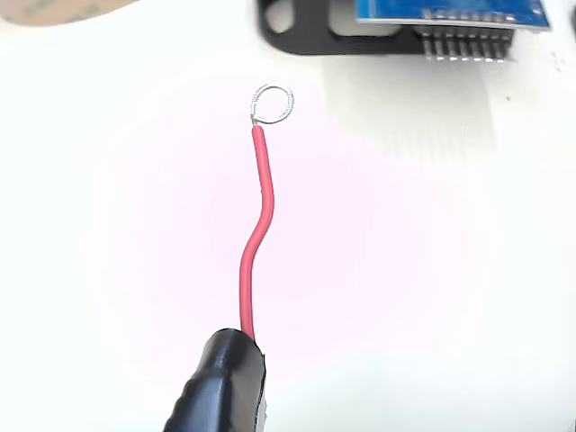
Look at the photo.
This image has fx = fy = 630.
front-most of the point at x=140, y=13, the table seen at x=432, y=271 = the table seen at x=432, y=271
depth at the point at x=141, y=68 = 34.3 cm
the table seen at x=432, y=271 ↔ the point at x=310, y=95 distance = 11.6 cm
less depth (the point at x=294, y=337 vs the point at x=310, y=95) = the point at x=294, y=337
